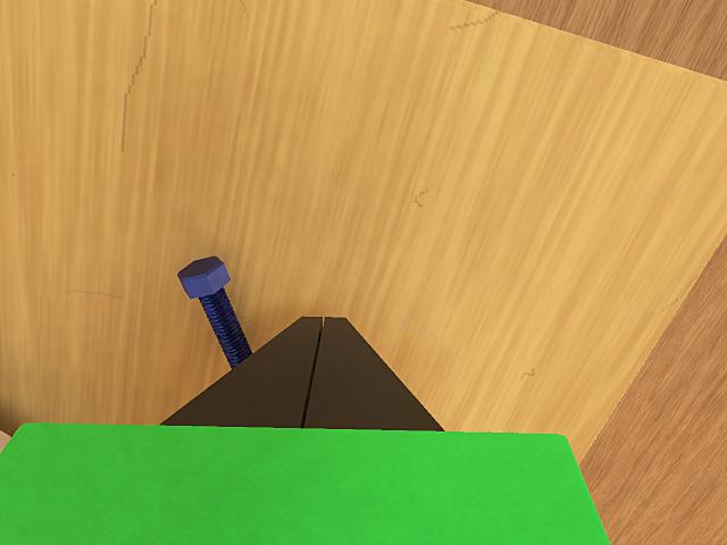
Which sits closer to the camera, the spot at (x=379, y=48) or the bolt at pixel (x=216, y=304), in this frame? Answer in a sentence.
=> Out of the spot at (x=379, y=48) and the bolt at pixel (x=216, y=304), closest to the camera is the spot at (x=379, y=48).
Which sits closer to the camera, the spot at (x=649, y=537) or the spot at (x=315, y=281), in this frame? Answer in a sentence.
=> Out of the spot at (x=649, y=537) and the spot at (x=315, y=281), closest to the camera is the spot at (x=315, y=281).
Which sits closer to the camera, the spot at (x=549, y=260) or the spot at (x=485, y=53), in this frame? Answer in a sentence.
=> Out of the spot at (x=549, y=260) and the spot at (x=485, y=53), closest to the camera is the spot at (x=485, y=53).
How far from the bolt at pixel (x=216, y=304) is the spot at (x=549, y=260)? Answer in a sentence.
=> Taking depth into account, the spot at (x=549, y=260) and the bolt at pixel (x=216, y=304) are 98 mm apart.
Please report the distance between the lens and the spot at (x=334, y=135). Answer in a sentence.
=> From where the picture was taken, the spot at (x=334, y=135) is about 148 mm away.
